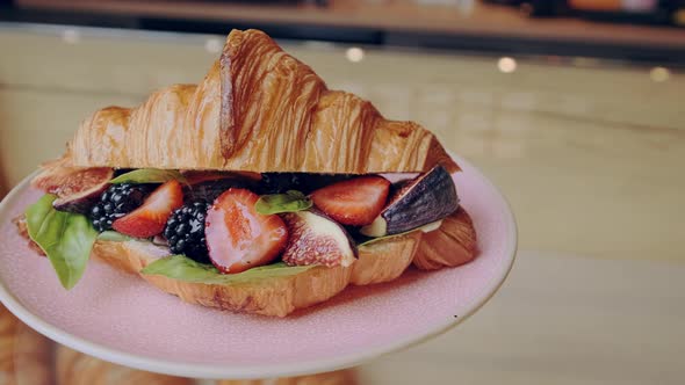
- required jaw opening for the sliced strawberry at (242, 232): 28 mm.
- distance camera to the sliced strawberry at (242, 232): 325 mm.
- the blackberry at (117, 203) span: 25 mm.
